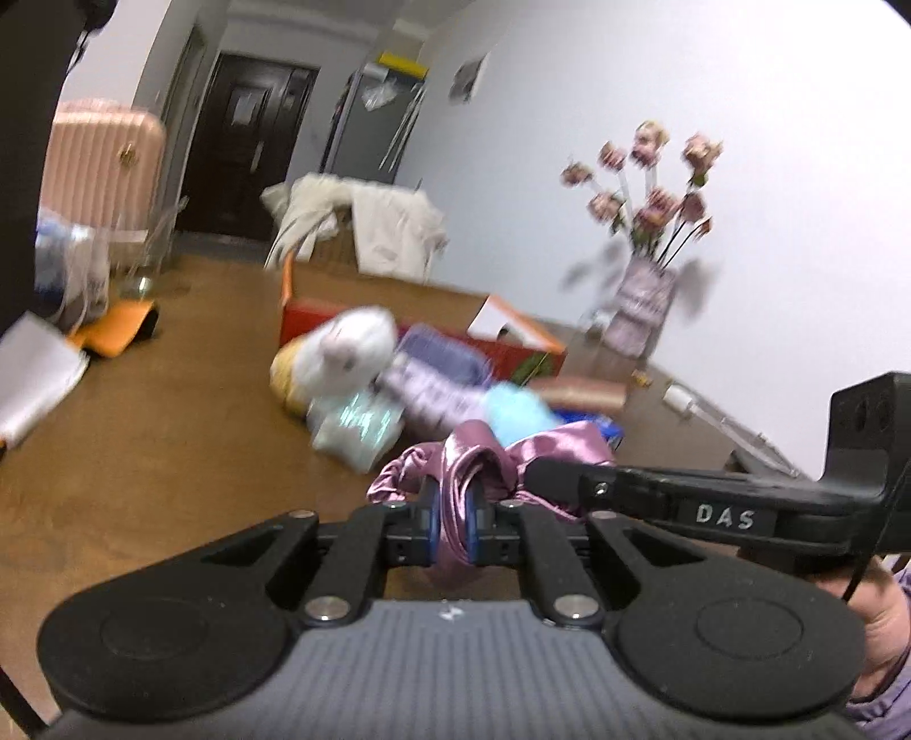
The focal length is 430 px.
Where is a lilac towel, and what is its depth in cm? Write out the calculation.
Pixel: (438, 404)
Endpoints: (415, 433), (441, 374)
Apparent size = √((441 - 415)² + (433 - 374)²) = 64 px
Physical size ≈ 5.2 cm
Depth = focal length × physical size / apparent size = 430 × 5.2 / 64 = 34.9 cm
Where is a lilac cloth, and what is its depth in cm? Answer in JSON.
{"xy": [470, 453], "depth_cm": 14.3}
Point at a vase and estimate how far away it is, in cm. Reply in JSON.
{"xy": [643, 299], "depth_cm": 91.3}
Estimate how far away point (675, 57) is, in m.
0.87
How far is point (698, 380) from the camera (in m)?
0.88
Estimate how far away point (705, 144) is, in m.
0.61
